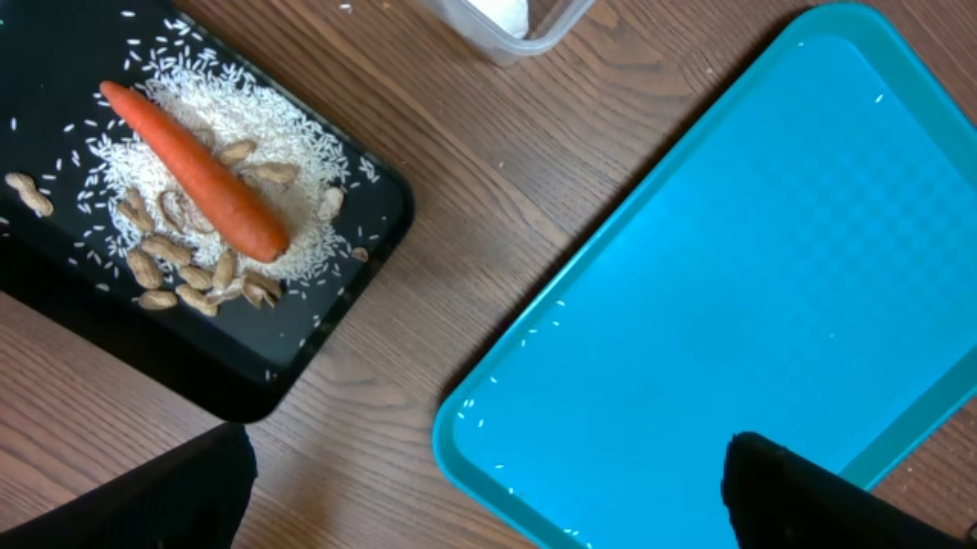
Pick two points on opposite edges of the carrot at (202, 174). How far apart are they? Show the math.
Physical span ~ 13.1 cm
Edges: (120, 85), (277, 256)
Span in pixels = sqrt((277 - 120)**2 + (256 - 85)**2) = 232 px
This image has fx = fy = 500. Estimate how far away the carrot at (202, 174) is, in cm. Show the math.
Distance = focal length * physical span / span in pixels = 500 * 13.1 / 232 = 28.2 cm
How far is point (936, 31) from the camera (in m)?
0.323
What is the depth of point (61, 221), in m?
0.300
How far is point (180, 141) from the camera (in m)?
0.279
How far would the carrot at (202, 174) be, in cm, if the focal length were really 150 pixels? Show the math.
Distance = focal length * physical span / span in pixels = 150 * 13.1 / 232 = 8.5 cm
